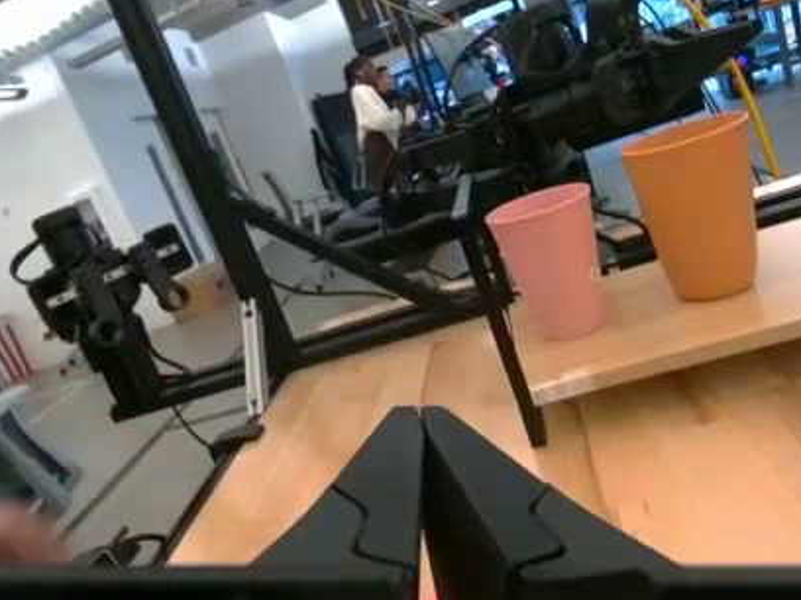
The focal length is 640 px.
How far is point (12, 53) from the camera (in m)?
4.303
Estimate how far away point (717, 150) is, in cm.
42.3
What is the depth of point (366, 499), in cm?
7.1
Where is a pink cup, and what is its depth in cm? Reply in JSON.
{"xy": [542, 222], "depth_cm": 46.6}
